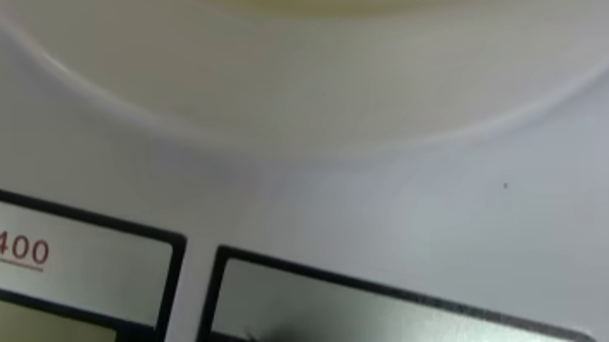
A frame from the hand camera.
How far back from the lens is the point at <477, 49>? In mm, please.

About 86mm.

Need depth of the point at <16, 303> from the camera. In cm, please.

About 9.5cm.

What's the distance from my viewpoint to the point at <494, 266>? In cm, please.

About 9.8cm.

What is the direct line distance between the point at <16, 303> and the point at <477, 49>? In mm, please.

About 88mm.

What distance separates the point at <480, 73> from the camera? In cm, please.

About 8.7cm.

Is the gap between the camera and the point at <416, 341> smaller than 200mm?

Yep.

